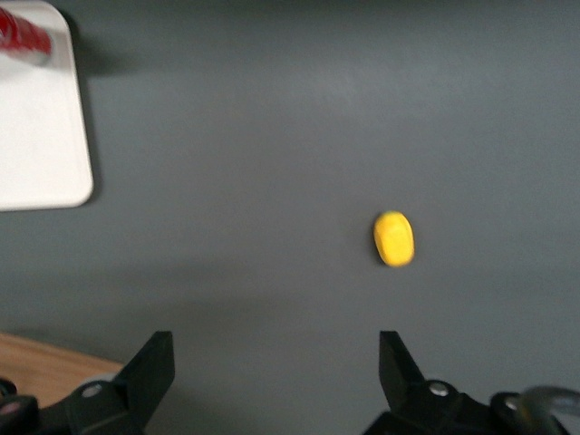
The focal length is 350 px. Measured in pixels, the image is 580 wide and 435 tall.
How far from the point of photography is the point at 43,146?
48.5cm

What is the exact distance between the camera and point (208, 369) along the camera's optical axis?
1.829 ft

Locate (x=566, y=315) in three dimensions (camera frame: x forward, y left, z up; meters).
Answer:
(0.575, -0.454, -0.163)

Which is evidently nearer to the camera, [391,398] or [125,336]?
[391,398]

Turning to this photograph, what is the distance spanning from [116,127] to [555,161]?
2.142ft

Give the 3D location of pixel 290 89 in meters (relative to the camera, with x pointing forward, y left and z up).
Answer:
(0.491, 0.005, 0.181)

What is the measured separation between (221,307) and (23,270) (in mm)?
299

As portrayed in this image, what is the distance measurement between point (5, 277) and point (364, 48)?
622 millimetres

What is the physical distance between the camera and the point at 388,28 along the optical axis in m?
0.484

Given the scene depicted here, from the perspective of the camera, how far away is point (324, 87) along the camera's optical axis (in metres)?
0.493

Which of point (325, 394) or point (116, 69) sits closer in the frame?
point (116, 69)

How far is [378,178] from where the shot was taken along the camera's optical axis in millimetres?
519

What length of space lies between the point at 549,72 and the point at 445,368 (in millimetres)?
486

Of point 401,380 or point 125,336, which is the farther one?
point 125,336

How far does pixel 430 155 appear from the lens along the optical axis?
1.697 ft

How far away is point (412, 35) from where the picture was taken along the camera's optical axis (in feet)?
1.598

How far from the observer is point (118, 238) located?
0.514 meters
